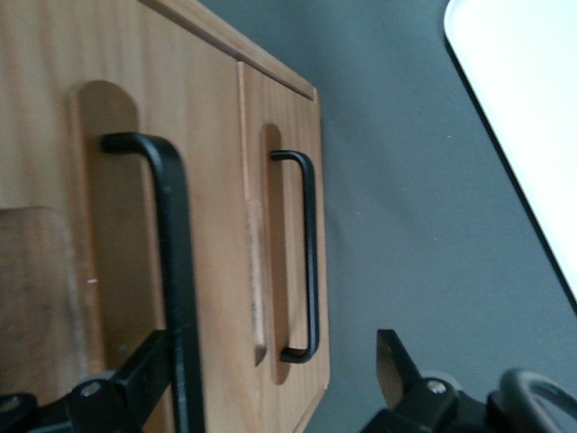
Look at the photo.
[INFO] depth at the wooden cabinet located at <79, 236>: 4.9 inches
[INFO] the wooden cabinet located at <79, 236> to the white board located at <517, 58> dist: 14.1 inches
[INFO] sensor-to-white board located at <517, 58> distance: 11.8 inches
